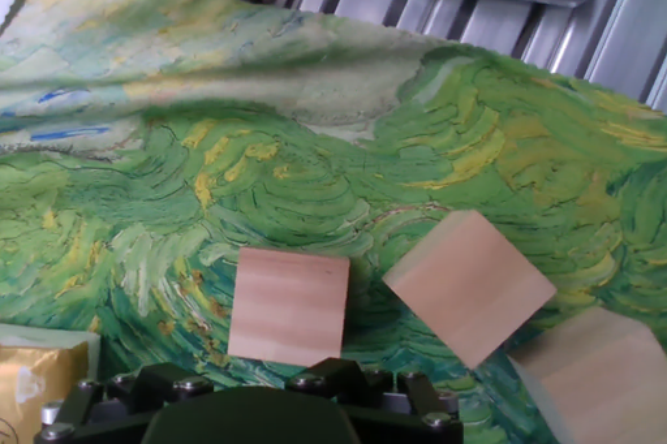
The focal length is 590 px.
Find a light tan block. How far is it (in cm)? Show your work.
Position in the image: (465, 280)
Edges: (428, 325), (511, 244)
Size in pixels = √((511 − 428)² + (325 − 244)²) = 116 px
Actual size ≈ 5.9 cm
Depth = focal length × actual size / size in pixels = 590 × 5.9 / 116 = 30.0 cm
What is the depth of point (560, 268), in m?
0.356
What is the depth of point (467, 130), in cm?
36.3
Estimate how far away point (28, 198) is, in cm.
38.9
